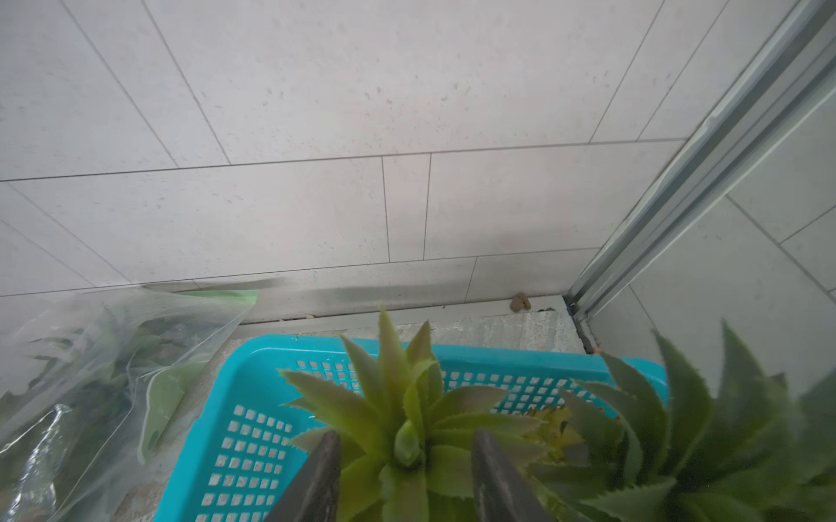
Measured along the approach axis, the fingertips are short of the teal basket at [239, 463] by 8.1 centimetres.
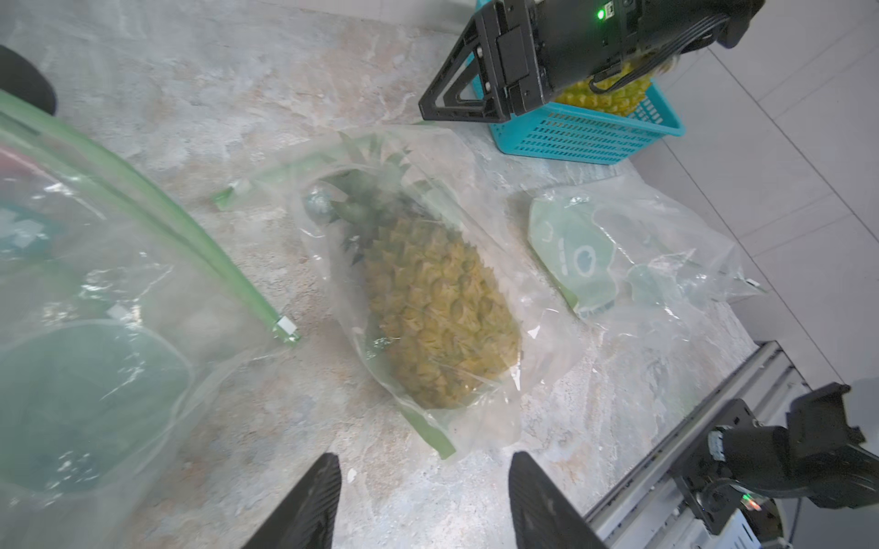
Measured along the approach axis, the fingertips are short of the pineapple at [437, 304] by 12.2 centimetres.
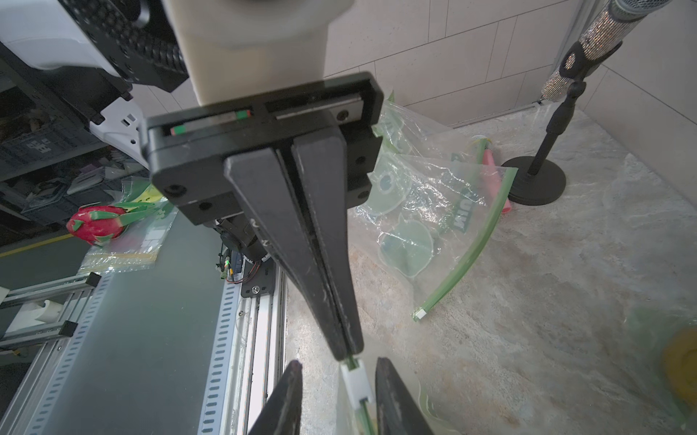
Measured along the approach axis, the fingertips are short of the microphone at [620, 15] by 27.2 centimetres.
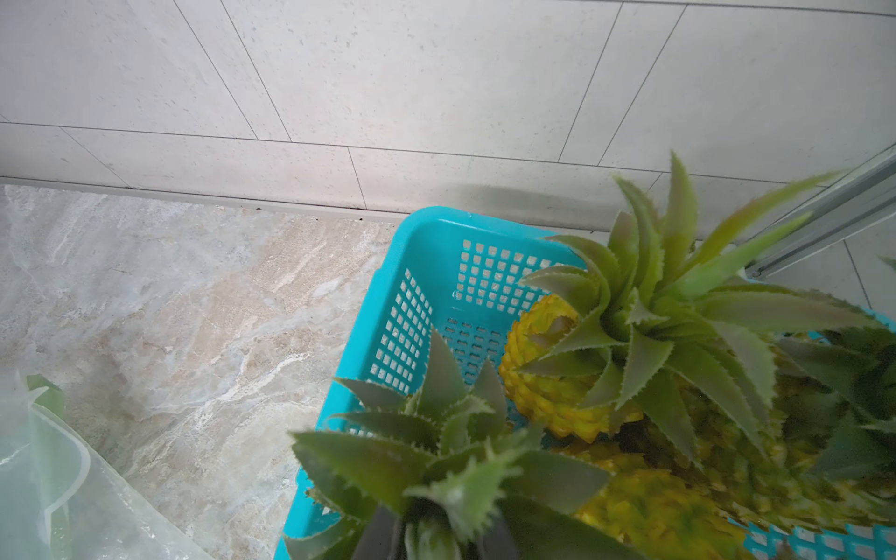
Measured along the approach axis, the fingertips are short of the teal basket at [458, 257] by 19.9 centimetres.
